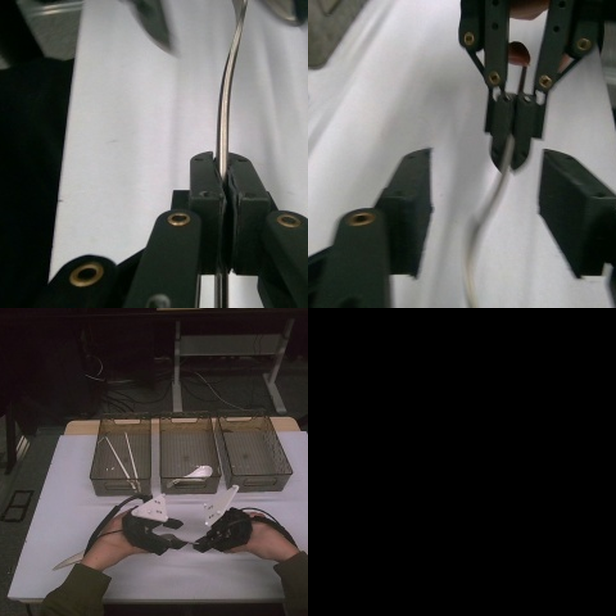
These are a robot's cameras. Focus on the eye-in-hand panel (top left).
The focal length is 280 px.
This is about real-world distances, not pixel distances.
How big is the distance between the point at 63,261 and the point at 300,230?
129mm

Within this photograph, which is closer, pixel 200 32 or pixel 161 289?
pixel 161 289

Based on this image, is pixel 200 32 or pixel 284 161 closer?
pixel 284 161

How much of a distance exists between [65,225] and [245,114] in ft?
0.393

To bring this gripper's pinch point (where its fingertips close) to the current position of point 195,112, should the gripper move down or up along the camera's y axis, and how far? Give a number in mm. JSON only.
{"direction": "up", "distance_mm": 32}

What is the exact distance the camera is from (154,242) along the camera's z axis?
63 mm

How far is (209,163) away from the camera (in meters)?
0.098

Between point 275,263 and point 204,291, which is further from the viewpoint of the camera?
point 204,291

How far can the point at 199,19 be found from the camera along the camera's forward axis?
193 millimetres

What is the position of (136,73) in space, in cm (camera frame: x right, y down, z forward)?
(-1.1, -5.3, 18.8)

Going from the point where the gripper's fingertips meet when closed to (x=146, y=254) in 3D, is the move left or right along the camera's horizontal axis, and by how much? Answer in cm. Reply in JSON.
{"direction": "left", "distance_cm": 2.5}

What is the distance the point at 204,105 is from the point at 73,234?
0.343ft

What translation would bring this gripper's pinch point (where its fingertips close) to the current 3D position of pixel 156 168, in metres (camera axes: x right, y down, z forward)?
(-0.022, 0.002, 0.051)

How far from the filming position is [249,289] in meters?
0.109

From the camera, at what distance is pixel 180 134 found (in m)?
0.165

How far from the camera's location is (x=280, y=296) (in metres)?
0.061

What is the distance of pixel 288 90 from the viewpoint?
0.160m

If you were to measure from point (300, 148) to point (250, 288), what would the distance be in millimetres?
81

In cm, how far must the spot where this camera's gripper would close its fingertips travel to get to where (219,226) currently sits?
3.8

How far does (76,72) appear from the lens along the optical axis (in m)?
0.200

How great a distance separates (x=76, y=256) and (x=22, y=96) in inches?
7.15

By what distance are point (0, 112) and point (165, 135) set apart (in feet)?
0.601

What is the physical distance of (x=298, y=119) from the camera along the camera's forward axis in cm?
15.2

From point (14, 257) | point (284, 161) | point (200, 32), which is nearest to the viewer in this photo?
point (284, 161)

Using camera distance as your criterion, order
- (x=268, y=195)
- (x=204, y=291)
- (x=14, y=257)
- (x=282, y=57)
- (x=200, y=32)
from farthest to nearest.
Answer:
1. (x=14, y=257)
2. (x=200, y=32)
3. (x=282, y=57)
4. (x=204, y=291)
5. (x=268, y=195)

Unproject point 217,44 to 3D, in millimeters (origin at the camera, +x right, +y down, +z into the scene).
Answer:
(43, -74, 183)

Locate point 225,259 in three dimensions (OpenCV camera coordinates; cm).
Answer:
(2.2, 3.3, 8.4)
